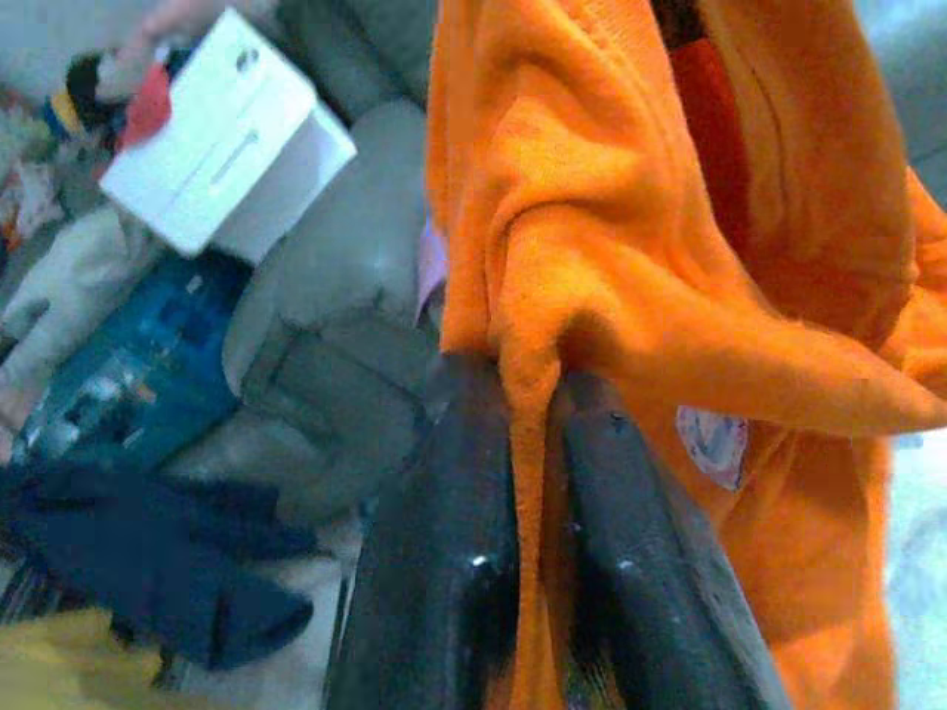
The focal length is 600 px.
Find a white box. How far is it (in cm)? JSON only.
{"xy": [247, 148], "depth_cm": 93.6}
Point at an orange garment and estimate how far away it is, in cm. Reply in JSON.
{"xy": [594, 262], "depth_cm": 8.8}
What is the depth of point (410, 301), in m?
0.857
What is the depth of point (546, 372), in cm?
7.9
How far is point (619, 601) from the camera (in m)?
0.058
